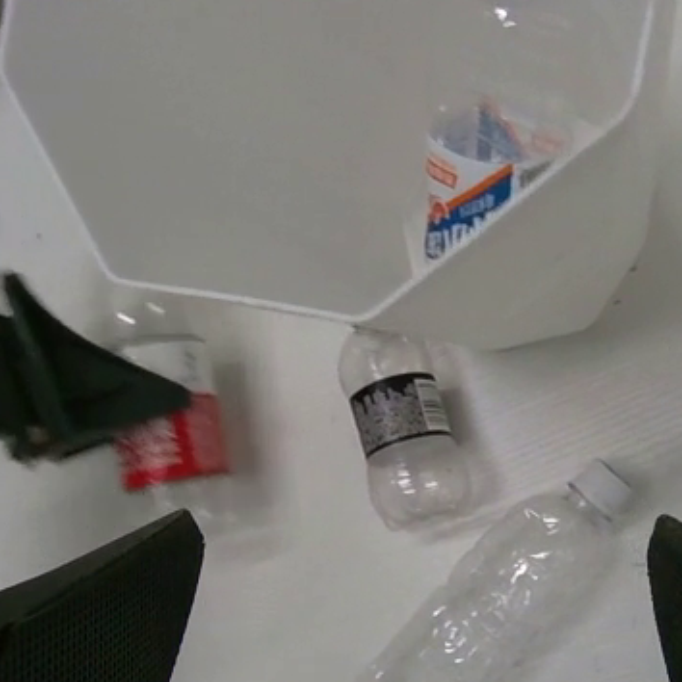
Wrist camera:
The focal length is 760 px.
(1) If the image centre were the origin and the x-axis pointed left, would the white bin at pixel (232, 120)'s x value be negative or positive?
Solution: Positive.
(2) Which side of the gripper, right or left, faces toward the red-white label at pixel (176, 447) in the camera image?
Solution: Left.
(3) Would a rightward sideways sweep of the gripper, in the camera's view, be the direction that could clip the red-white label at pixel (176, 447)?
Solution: No.
